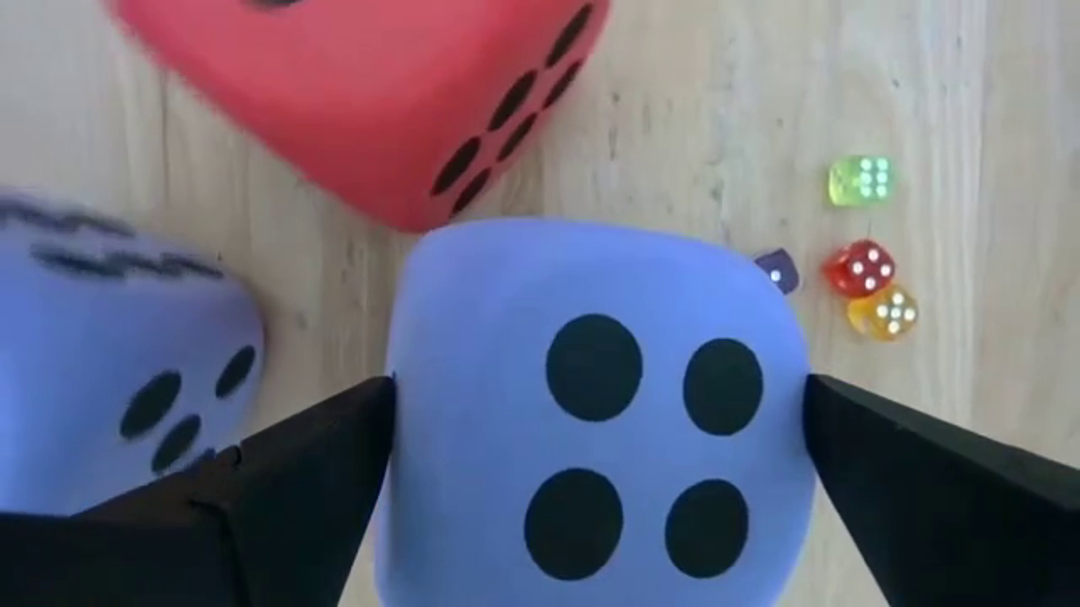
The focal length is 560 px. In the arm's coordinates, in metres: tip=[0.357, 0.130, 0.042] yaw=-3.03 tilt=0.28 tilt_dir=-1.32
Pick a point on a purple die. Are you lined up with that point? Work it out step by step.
Purple die: pixel (596, 422)
Where the gripper would land: (597, 402)
Offset right in the picture ≈ -0.001 m
Offset up in the picture ≈ 0.003 m
Picture right, in the arm's axes = (cos(yaw), sin(yaw)) = (cos(-3.03), sin(-3.03)) = (-0.994, -0.111)
Picture up, in the arm's axes = (-sin(yaw), cos(yaw)) = (0.111, -0.994)
Move = offset right × picture right + offset up × picture up = -0.001 × (-0.994, -0.111) + 0.003 × (0.111, -0.994) = (0.001, -0.003) m
New position = tip + move = (0.357, 0.130) + (0.001, -0.003) = (0.358, 0.127) m
Distance to move = √(0.001² + (-0.003)²) = 0.003 m
Lined up (within 0.02 m)? 0.003 < 0.02, so yes
